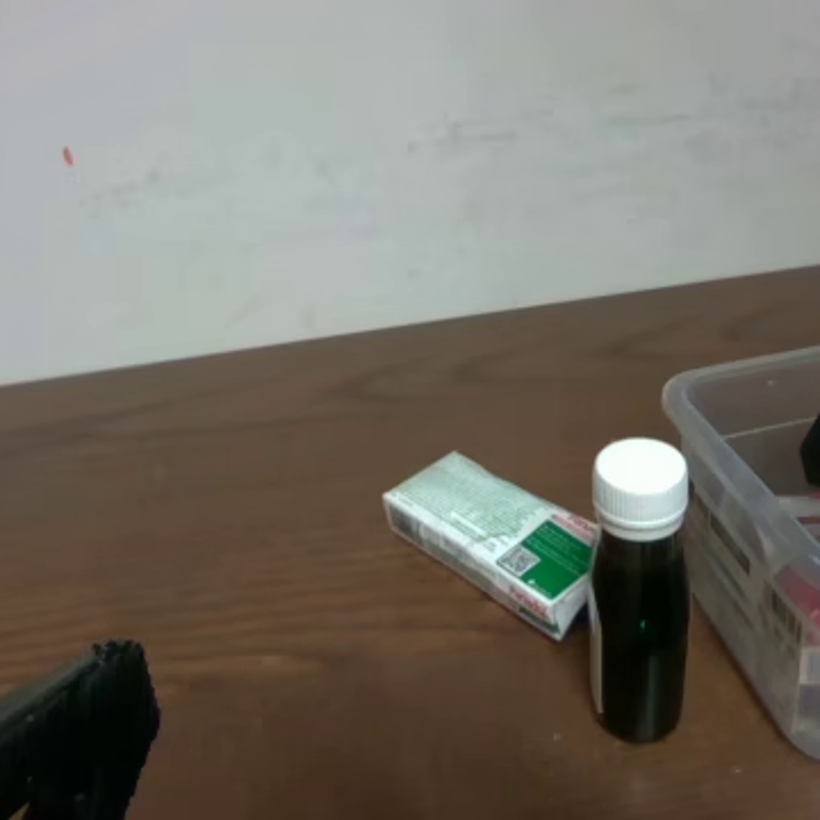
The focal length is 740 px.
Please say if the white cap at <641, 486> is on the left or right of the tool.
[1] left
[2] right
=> [2]
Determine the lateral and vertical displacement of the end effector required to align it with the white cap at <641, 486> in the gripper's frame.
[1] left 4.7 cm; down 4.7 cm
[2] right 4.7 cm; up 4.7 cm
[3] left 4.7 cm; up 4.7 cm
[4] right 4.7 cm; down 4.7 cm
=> [4]
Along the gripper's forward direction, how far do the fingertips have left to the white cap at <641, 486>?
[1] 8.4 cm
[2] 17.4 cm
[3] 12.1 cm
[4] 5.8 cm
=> [3]
